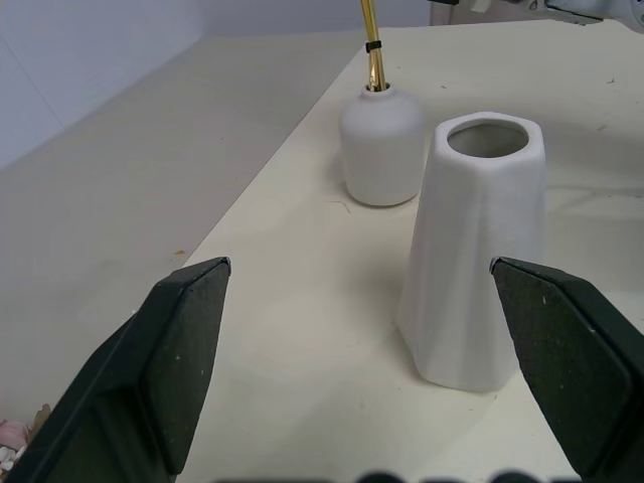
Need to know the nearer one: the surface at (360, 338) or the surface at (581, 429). The surface at (581, 429).
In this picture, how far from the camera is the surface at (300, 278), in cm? Approximately 30.6 cm.
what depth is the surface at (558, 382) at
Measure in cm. Approximately 7.6 cm.
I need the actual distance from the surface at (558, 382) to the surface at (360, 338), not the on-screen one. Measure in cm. Approximately 18.5 cm.
